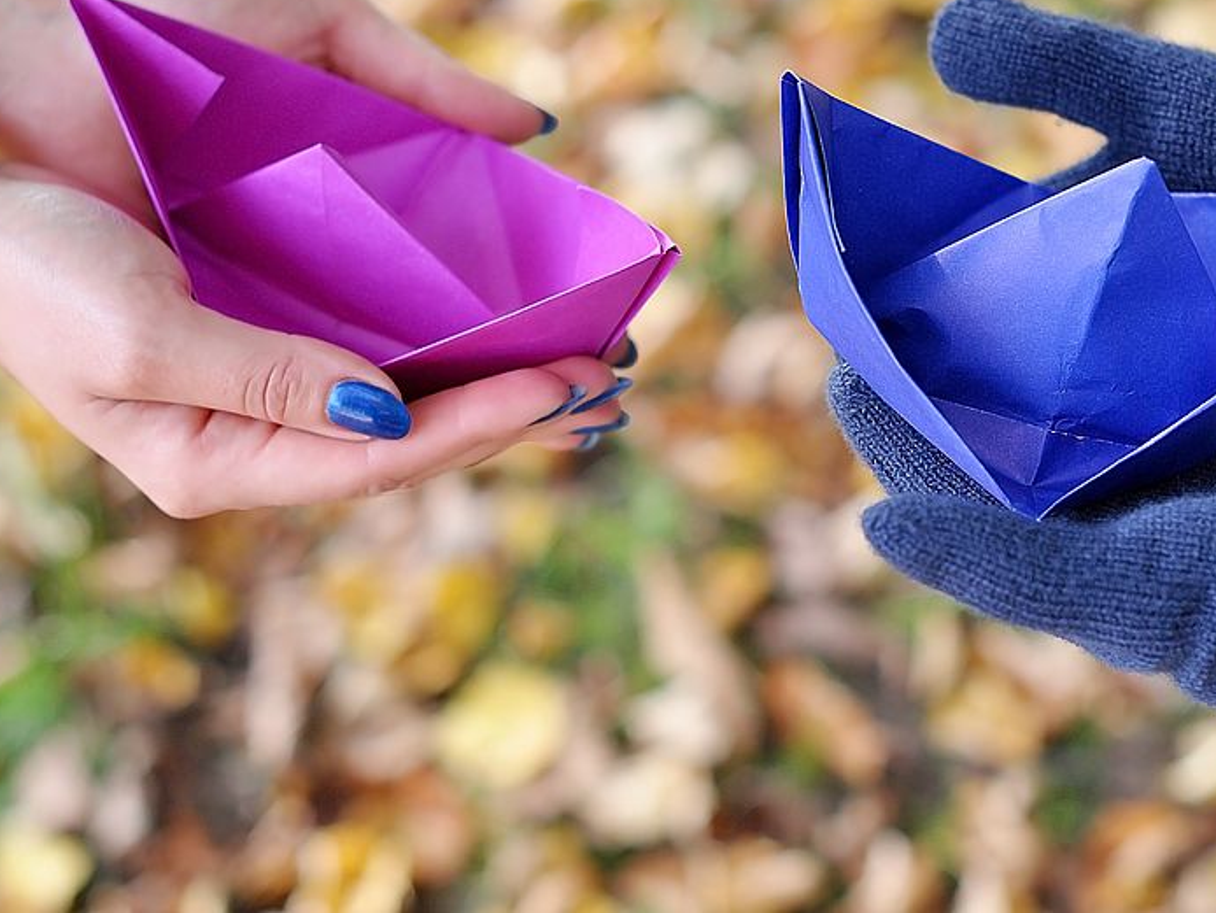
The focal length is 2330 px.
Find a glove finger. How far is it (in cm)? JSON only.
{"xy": [1057, 572], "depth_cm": 44.5}
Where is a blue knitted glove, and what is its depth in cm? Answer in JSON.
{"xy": [1209, 598], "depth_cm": 45.1}
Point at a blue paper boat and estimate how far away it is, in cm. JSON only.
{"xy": [1060, 300], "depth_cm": 46.9}
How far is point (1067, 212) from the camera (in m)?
0.467
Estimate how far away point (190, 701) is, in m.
0.647
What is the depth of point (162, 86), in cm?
50.6
